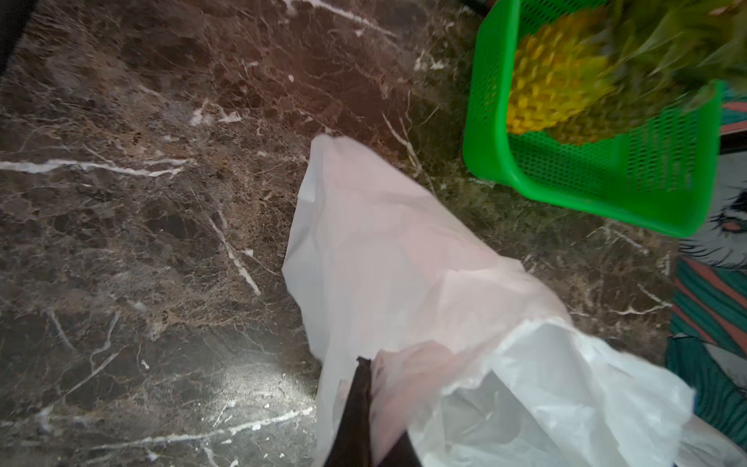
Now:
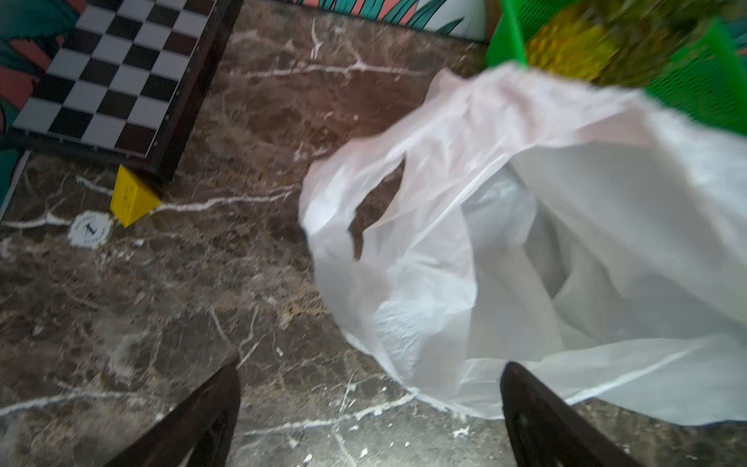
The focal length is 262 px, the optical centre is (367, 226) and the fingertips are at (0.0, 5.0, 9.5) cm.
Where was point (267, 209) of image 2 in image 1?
[144, 188]
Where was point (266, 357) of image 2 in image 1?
[126, 370]
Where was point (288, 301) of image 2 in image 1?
[163, 308]
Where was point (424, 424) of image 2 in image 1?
[303, 438]
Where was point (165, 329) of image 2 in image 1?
out of view
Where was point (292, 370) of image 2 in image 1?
[160, 385]
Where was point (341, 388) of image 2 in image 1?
[218, 404]
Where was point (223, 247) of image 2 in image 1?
[71, 231]
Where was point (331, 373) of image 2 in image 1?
[208, 389]
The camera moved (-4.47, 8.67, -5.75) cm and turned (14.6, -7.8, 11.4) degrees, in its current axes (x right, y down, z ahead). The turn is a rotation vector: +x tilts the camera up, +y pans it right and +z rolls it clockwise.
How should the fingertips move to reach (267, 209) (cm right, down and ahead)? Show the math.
Match in image 1: (144, 188)
Lens distortion: small
With the camera's turn undone = (144, 188) rotated by (-14.6, 7.8, -11.4) degrees = (200, 293)
Parallax in y = 293 - 209 = 84 px
Pixels from centre = 293 - 226 = 67 px
Depth = (focal length * move down - pixels from centre * move ahead) / parallax = (262 * 8.67 - 67 * (-5.75)) / 84 = (2271.54 - (-385.25)) / 84 = 2656.79 / 84 = 31.6 cm
Right of the camera: about -12.0 cm
Down from the camera: about -1.9 cm
Offset = (right, down, depth) - fingertips = (-12.0, -1.9, 31.6) - (0.0, 5.0, 9.5) = (-12.0, -6.9, 22.1) cm
Is that point where the fingertips would close? no
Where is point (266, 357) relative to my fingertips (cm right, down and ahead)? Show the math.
Match in image 1: (126, 370)
Lens distortion: small
With the camera's turn undone = (126, 370) rotated by (-14.6, 7.8, -11.4) degrees = (184, 499)
Parallax in y = 499 - 357 = 142 px
Pixels from centre = 499 - 226 = 273 px
Depth = (focal length * move down - pixels from centre * move ahead) / parallax = (262 * 8.67 - 273 * (-5.75)) / 142 = (2271.54 - (-1569.75)) / 142 = 3841.29 / 142 = 27.1 cm
Right of the camera: about -10.4 cm
Down from the camera: about 12.6 cm
Offset = (right, down, depth) - fingertips = (-10.4, 12.6, 27.1) - (0.0, 5.0, 9.5) = (-10.4, 7.6, 17.6) cm
Is that point where the fingertips would close? no
